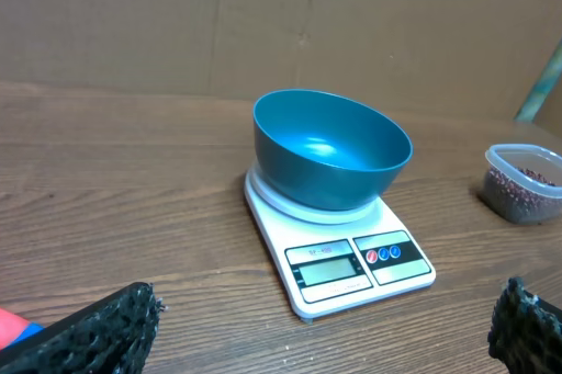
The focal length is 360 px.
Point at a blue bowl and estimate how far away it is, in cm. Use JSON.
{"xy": [334, 149], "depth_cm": 44.7}
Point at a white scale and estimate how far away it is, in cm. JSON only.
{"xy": [350, 260], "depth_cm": 32.9}
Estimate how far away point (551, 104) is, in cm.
99.1
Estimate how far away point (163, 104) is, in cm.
52.7
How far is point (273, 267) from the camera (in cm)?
32.4
